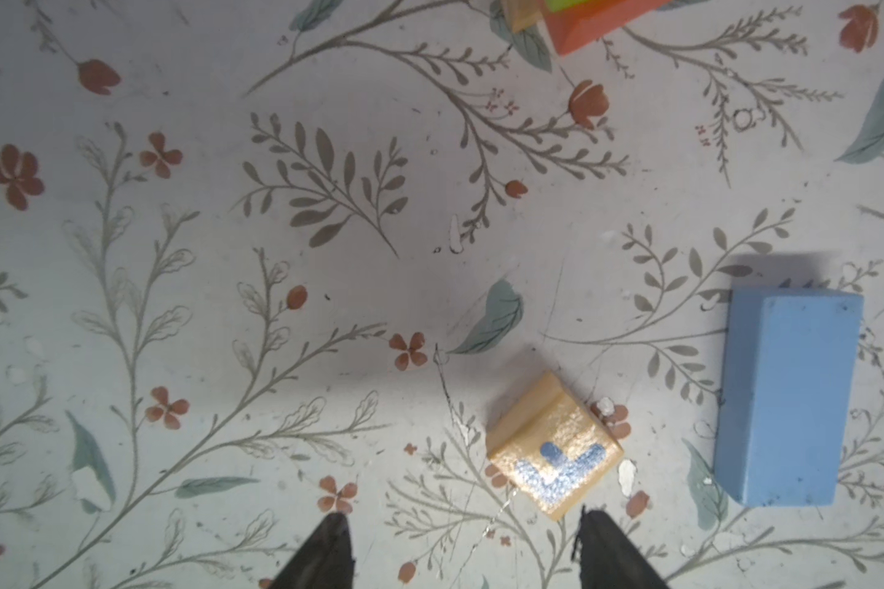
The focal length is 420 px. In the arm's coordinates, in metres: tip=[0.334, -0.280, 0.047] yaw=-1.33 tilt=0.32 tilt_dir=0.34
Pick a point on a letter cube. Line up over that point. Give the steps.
Letter cube: pixel (554, 445)
Spot straight below the gripper: (473, 441)
Offset right in the image ~ 0.025 m
Offset up in the image ~ 0.005 m
Image right, in the arm's axes = (cos(yaw), sin(yaw)) = (cos(-1.33), sin(-1.33)) = (0.238, -0.971)
Image up, in the arm's axes = (-sin(yaw), cos(yaw)) = (0.971, 0.238)
Move = offset right * image right + offset up * image up = 0.025 * (0.238, -0.971) + 0.005 * (0.971, 0.238) = (0.011, -0.023) m
Goal = tip + move = (0.334, -0.280) + (0.011, -0.023) = (0.345, -0.303) m
Distance to move = sqrt(0.011**2 + (-0.023)**2) = 0.025 m
Lined up before moving (within 0.02 m)? 0.025 >= 0.02, so no
